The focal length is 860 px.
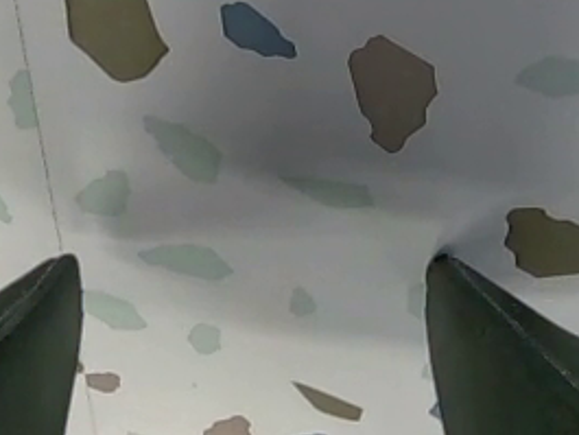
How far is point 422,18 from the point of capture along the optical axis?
0.113 metres

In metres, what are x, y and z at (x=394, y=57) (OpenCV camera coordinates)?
(0.014, -0.022, 0.118)

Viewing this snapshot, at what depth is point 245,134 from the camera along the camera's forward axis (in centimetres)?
13.3

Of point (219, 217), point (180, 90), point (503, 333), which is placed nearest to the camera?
point (503, 333)

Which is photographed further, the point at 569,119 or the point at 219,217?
the point at 219,217

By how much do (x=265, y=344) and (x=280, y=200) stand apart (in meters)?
0.044

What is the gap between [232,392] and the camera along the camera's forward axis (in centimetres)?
19.4

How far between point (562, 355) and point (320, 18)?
2.06 inches

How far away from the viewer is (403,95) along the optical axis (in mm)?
122

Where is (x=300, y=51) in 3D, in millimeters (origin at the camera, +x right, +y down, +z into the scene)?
(1, -23, 120)

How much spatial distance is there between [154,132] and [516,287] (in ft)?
0.222

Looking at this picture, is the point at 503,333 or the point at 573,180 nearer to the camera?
the point at 503,333

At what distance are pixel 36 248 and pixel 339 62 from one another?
76mm

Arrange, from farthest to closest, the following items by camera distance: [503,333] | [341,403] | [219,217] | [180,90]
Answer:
[341,403] → [219,217] → [180,90] → [503,333]

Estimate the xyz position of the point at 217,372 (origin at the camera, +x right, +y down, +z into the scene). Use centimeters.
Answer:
(-1.6, 3.3, 18.8)

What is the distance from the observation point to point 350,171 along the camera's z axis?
0.136m

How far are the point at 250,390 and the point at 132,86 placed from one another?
8.6cm

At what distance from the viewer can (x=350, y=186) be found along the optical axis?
13.9cm

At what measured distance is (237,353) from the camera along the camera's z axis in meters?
0.181

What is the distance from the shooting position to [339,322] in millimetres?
167

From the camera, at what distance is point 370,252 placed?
0.492ft

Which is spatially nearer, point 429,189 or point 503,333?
point 503,333

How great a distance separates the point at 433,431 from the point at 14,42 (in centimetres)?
12.3
